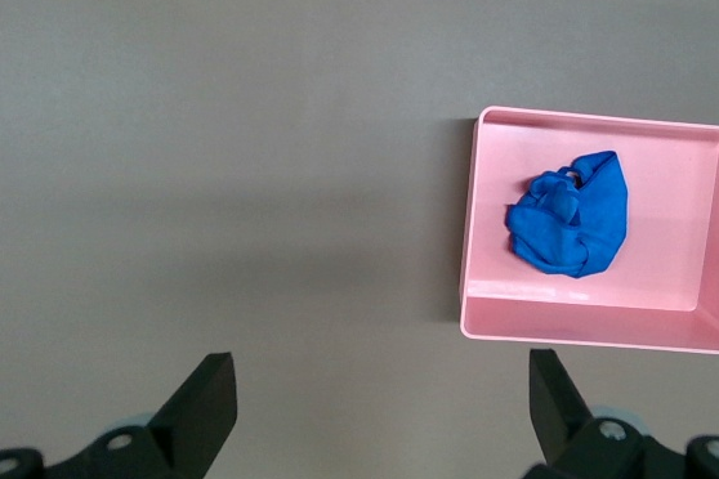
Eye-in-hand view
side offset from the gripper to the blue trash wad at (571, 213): 18.9 cm to the right.
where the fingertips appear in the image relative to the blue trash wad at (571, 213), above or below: Below.
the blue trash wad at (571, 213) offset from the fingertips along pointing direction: 39.2 cm.
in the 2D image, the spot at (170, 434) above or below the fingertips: Below.
